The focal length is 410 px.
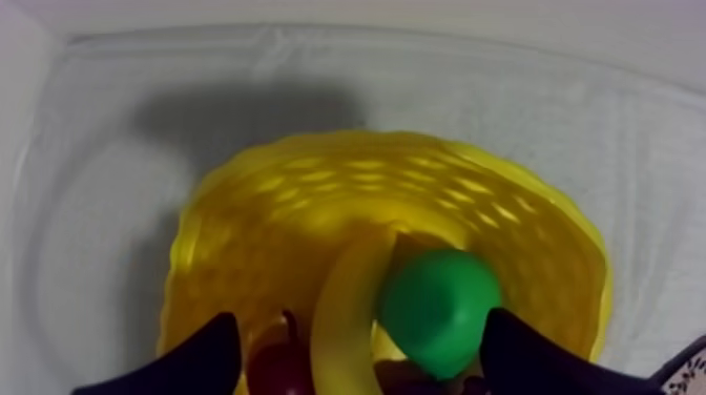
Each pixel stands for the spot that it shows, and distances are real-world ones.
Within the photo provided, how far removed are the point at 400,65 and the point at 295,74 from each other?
3.15 inches

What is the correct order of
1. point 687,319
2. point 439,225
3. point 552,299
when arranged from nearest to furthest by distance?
point 552,299 < point 439,225 < point 687,319

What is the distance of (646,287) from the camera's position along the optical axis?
27.1 centimetres

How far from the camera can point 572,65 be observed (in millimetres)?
289

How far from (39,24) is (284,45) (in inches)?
10.70

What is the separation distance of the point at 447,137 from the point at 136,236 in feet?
0.830

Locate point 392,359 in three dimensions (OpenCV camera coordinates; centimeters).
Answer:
(2.5, 9.9, 23.9)

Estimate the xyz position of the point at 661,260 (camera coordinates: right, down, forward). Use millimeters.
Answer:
(266, 50, 272)

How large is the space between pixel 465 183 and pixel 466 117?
0.326 ft

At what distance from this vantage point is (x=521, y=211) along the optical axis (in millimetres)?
204

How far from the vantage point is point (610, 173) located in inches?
11.06

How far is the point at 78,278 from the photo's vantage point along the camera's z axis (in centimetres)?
29.2

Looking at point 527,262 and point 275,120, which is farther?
point 275,120

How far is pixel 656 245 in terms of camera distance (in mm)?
274

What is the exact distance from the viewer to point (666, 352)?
0.856 feet

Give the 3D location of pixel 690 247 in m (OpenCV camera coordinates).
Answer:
(0.307, 0.042, 0.271)

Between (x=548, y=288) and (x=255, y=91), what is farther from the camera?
(x=255, y=91)

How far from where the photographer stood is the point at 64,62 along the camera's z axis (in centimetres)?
31.0

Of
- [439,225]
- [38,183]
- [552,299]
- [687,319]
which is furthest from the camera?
[38,183]

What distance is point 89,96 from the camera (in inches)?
11.98

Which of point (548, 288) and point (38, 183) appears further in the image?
point (38, 183)

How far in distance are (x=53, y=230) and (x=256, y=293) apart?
0.753 feet

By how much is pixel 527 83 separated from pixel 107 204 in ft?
1.168
